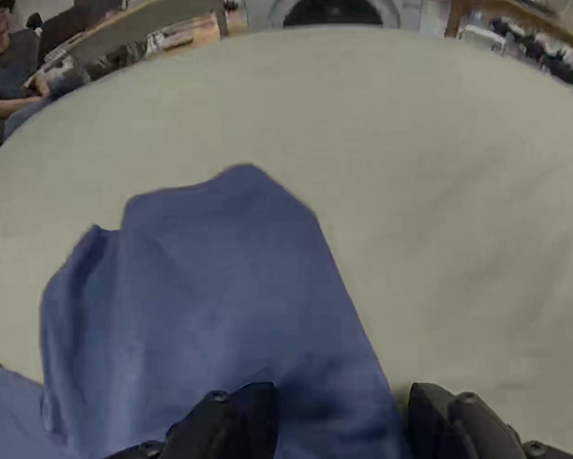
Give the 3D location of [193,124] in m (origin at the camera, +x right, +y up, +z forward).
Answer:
(-0.095, 0.104, 0.246)

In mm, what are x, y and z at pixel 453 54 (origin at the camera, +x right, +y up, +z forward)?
(269, 329, 347)

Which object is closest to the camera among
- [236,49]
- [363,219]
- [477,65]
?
[363,219]

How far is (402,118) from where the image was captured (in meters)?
0.21

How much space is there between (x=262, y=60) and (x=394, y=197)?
0.31 meters

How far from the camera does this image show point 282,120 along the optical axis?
0.22 m

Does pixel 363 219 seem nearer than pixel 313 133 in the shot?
Yes

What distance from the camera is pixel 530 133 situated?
0.644 ft

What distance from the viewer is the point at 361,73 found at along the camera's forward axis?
0.28 metres

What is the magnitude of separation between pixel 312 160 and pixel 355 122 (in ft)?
0.20

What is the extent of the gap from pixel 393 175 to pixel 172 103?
279 mm

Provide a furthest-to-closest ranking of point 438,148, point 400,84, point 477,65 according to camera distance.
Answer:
point 477,65 → point 400,84 → point 438,148

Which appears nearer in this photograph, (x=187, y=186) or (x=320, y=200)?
(x=320, y=200)

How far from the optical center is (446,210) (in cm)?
14.6

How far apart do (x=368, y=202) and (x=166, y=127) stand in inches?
8.77

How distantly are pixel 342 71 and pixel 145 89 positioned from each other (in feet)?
1.04

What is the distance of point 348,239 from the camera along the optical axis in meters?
0.14

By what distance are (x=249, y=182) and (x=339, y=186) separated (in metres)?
0.06

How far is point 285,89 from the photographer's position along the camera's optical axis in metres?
0.26

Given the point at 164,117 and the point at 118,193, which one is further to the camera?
the point at 164,117

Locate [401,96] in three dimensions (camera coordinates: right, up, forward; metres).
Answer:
(0.109, 0.140, 0.234)

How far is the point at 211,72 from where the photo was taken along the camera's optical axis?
1.140 ft

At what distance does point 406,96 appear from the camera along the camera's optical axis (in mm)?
233
